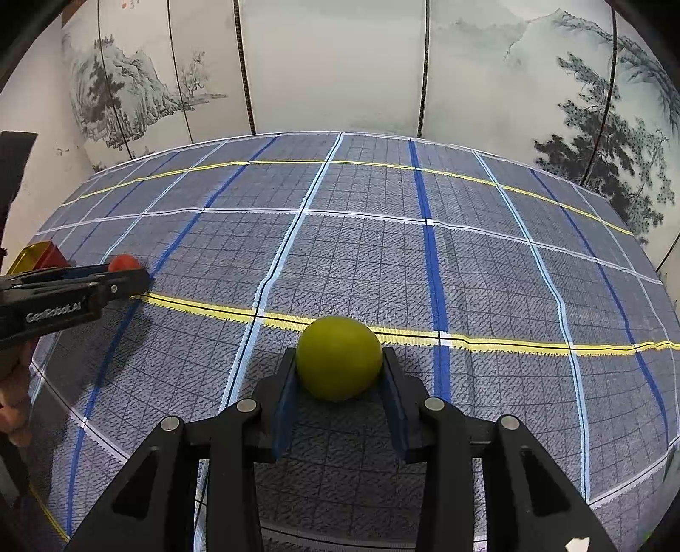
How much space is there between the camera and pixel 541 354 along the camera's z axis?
12.0 cm

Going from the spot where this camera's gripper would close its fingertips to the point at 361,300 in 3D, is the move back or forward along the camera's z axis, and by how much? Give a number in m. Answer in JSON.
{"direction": "forward", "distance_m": 0.022}

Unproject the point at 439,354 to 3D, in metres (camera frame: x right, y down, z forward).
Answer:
(0.053, 0.035, 0.127)

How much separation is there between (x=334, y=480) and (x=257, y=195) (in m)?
0.24

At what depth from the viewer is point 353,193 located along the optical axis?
0.754 feet

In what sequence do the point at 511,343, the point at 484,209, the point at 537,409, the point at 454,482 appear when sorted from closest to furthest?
1. the point at 454,482
2. the point at 537,409
3. the point at 511,343
4. the point at 484,209

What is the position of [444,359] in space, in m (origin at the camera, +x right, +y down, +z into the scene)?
(0.056, 0.037, 0.125)

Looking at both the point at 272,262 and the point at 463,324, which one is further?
the point at 272,262

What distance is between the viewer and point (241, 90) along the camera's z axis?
0.58 m

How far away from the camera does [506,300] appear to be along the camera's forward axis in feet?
0.48

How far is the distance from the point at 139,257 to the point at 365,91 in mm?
654

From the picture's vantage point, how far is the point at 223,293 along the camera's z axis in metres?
0.16

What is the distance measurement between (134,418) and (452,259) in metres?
0.23

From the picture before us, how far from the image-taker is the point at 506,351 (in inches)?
4.90

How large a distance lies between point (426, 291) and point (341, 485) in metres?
0.12

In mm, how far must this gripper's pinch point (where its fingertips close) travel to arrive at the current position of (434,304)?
65

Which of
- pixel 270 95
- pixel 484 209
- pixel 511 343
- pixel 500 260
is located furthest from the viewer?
pixel 270 95

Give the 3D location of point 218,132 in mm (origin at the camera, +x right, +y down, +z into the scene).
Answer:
(-442, -576, 768)

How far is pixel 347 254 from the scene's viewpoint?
0.18 meters

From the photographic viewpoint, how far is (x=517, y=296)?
0.489 feet

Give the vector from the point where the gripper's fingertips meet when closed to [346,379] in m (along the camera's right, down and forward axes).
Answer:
(0.002, -0.001, -0.032)

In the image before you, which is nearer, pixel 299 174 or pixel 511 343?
pixel 511 343

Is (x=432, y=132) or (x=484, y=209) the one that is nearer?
(x=484, y=209)

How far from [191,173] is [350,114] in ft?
1.64

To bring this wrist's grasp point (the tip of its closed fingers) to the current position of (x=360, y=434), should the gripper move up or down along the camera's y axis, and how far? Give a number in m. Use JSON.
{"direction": "down", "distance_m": 0.029}

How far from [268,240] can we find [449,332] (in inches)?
5.53

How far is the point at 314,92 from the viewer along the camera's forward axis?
1.845 feet
